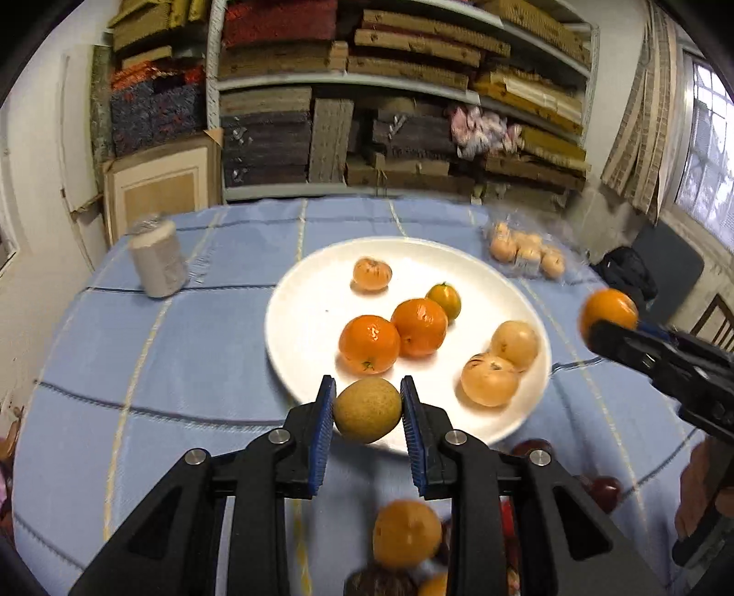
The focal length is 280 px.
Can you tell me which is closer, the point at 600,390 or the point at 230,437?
the point at 230,437

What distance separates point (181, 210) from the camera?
95.8cm

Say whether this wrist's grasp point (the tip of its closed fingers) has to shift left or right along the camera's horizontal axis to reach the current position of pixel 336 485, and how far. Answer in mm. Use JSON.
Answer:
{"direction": "left", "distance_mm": 22}

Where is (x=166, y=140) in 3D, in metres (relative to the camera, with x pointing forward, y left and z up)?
(0.857, 0.925, 0.784)

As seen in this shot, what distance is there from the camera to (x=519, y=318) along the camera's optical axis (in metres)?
0.268

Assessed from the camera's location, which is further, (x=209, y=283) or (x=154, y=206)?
(x=154, y=206)

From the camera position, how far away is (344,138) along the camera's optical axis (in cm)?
106.8

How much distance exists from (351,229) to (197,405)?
328 mm

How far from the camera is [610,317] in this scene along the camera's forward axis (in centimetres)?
10.4

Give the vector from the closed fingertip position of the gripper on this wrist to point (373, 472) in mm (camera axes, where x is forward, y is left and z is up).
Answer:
(41, -4, -76)

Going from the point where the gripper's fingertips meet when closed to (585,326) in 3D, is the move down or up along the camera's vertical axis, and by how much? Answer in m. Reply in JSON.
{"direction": "up", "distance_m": 0.027}

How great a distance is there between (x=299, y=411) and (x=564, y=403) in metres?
0.254

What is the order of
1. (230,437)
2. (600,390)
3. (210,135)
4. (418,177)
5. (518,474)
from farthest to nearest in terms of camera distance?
(418,177)
(210,135)
(600,390)
(230,437)
(518,474)

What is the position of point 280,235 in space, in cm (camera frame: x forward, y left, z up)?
(39.0, 12.9, 11.3)

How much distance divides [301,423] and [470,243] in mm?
416

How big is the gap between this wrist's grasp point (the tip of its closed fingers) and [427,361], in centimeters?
12.3

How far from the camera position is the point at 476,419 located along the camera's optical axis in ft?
0.640

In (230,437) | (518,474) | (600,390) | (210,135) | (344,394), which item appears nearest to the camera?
(518,474)

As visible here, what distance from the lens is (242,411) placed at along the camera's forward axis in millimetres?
193

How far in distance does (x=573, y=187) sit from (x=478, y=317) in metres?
1.526

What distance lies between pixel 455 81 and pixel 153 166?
1.354m

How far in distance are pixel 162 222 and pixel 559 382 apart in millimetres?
457

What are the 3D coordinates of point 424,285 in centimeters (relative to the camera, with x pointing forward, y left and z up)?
(32.1, -6.4, 3.0)

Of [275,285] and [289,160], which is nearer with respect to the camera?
[275,285]

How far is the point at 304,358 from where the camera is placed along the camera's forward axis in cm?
21.9

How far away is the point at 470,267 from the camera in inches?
12.56

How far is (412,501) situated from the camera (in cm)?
12.9
